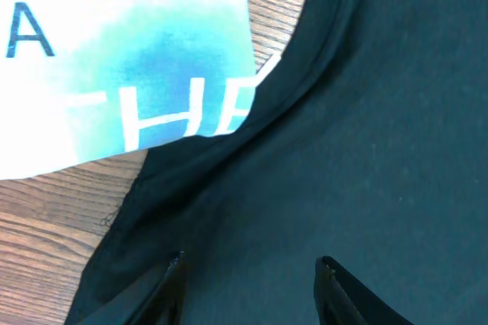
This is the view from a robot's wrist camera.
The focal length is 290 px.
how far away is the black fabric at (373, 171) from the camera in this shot 19.7 centimeters
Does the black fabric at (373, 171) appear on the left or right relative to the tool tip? Right
